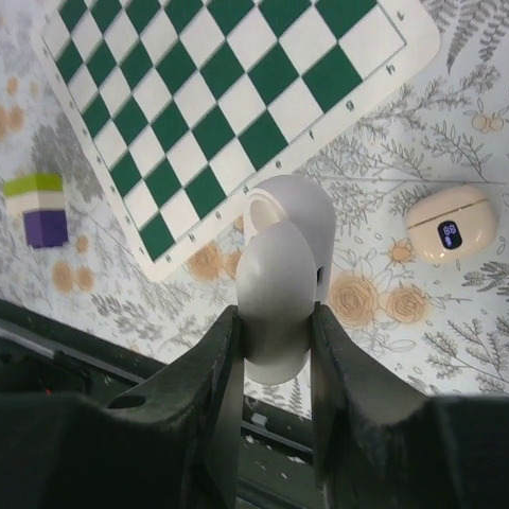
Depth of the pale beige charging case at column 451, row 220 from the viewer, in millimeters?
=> ~289 mm.
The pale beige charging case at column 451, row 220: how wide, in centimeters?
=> ~5.2 cm.
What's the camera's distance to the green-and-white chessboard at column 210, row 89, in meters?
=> ~0.400 m.
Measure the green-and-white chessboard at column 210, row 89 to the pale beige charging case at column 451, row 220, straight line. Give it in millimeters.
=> ~236 mm.
